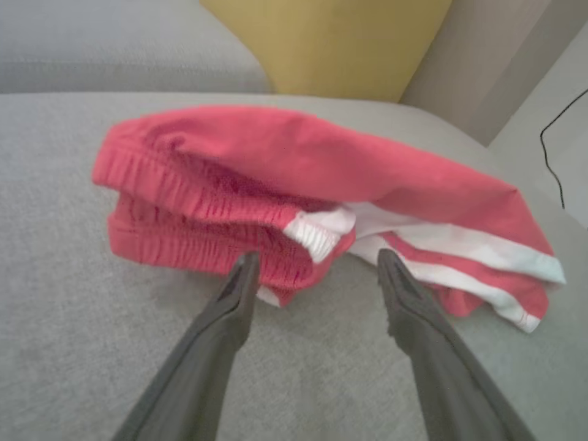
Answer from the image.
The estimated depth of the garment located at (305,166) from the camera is 12.2 cm.
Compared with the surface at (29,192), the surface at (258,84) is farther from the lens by 37.2 cm.
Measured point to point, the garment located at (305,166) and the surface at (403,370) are 12.9 cm apart.
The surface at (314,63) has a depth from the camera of 51.5 cm.
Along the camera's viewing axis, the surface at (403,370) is 16.7 cm out.
